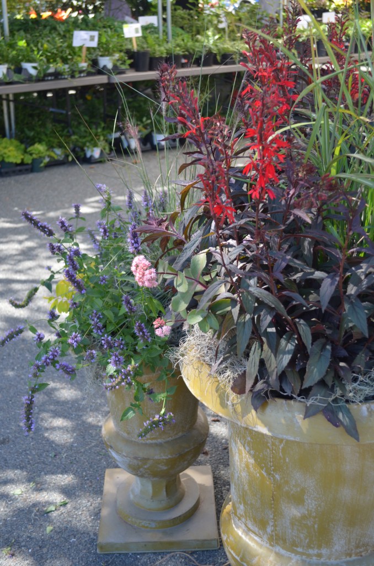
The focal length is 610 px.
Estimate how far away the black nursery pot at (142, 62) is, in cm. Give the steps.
Edges: (141, 51), (141, 72)
Real size ≈ 22.6 cm
Size in the image = 72 − 51 = 21 px
Distance from the camera = focal length × real size ÷ size in the image = 610 × 22.6 ÷ 21 = 656.5 cm
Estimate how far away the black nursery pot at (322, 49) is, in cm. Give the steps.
Edges: (320, 39), (322, 56)
Real size ≈ 19.9 cm
Size in the image = √((322 − 320)² + (56 − 39)²) = 17 px
Distance from the camera = focal length × real size ÷ size in the image = 610 × 19.9 ÷ 17 = 714.1 cm
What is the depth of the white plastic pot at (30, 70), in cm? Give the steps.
Edges: (21, 65), (37, 65)
Real size ≈ 15.8 cm
Size in the image = 37 − 21 = 16 px
Distance from the camera = focal length × real size ÷ size in the image = 610 × 15.8 ÷ 16 = 602.4 cm
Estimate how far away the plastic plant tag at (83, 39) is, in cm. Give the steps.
Edges: (72, 38), (98, 39)
Real size ≈ 25.1 cm
Size in the image = √((98 − 72)² + (39 − 38)²) = 26 px
Distance from the camera = focal length × real size ÷ size in the image = 610 × 25.1 ÷ 26 = 588.9 cm
